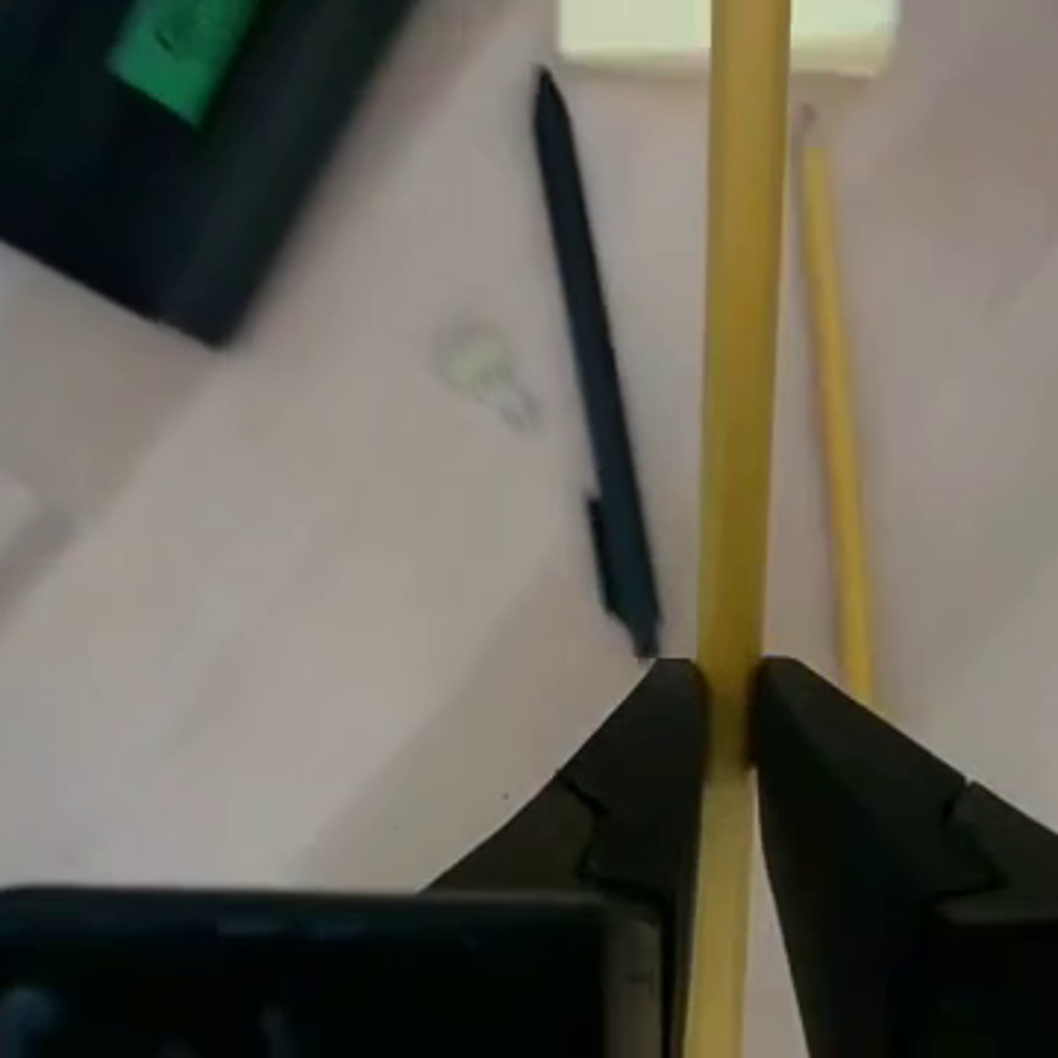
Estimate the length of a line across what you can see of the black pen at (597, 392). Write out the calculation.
Physical span ≈ 14.0 cm
Endpoints: (550, 73), (637, 654)
Span in the image = √((637 - 550)² + (654 - 73)²) = 587 px
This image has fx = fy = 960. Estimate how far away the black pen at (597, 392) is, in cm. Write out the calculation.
Depth = focal length × physical span / span in the image = 960 × 14.0 / 587 = 22.9 cm
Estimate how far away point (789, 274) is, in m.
0.231
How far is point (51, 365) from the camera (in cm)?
23.0
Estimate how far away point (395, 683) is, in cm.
23.5
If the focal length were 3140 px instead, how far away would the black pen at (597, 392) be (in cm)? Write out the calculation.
Depth = focal length × physical span / span in the image = 3140 × 14.0 / 587 = 74.9 cm
